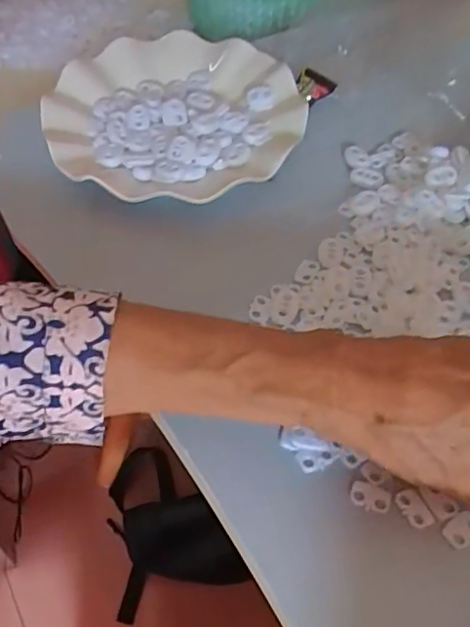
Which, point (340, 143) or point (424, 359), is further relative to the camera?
point (340, 143)

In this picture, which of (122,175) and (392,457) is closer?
(392,457)

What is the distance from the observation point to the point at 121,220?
395mm

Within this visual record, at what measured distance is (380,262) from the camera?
1.215 feet

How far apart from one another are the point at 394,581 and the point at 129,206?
10.19 inches

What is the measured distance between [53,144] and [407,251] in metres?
0.239

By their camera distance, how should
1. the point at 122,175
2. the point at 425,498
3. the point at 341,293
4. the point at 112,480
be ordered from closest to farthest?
the point at 425,498
the point at 341,293
the point at 122,175
the point at 112,480

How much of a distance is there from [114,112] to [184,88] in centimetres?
6.0

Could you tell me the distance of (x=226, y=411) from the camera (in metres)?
0.264

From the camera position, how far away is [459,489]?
0.823 feet

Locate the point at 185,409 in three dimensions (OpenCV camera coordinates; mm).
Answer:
(-22, 43, 268)

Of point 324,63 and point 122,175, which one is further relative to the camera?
point 324,63

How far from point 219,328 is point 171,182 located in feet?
0.511

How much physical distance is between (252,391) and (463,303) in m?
0.164

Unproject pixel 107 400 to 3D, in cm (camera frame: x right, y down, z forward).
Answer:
(-5.7, 3.9, 26.6)

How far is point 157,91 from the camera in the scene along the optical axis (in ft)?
1.505

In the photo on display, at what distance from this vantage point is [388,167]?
0.430 m

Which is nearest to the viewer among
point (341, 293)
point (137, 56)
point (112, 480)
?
point (341, 293)

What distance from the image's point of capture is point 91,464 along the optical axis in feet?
3.387

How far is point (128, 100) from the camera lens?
0.443 m

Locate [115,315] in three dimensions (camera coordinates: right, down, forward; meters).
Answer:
(-0.054, 0.001, 0.266)

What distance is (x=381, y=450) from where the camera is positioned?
9.69 inches
